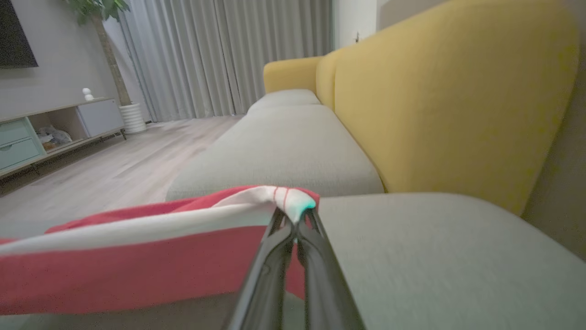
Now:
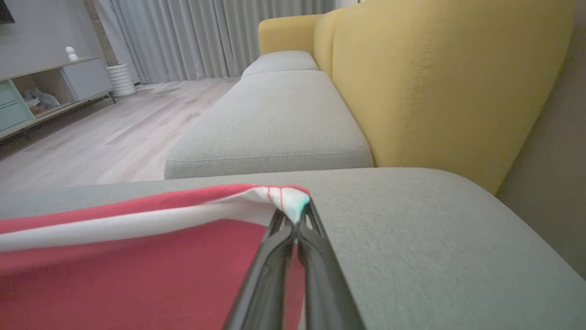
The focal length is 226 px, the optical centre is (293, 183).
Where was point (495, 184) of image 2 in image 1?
[516, 209]
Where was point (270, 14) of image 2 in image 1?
[274, 57]
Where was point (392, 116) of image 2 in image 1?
[400, 141]
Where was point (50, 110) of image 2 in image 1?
[61, 146]
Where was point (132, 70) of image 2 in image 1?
[145, 109]
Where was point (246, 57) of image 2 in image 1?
[252, 96]
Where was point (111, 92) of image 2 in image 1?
[122, 130]
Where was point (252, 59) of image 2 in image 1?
[257, 98]
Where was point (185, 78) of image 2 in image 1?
[194, 116]
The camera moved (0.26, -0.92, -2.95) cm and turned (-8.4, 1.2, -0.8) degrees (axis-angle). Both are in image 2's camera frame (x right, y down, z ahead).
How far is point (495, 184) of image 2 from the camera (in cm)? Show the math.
Match in image 1: (516, 209)
Lens distortion: too large to triangulate
Depth by eye ≈ 54.7 cm
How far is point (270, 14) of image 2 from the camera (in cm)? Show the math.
Match in image 1: (274, 57)
Lens distortion: small
Corrected for the turn = (274, 57) rotated by (8.4, -1.2, 0.8) degrees = (269, 9)
Shift in y = 9 − 14 = -5 px, too small to triangulate
Depth by eye ≈ 291.2 cm
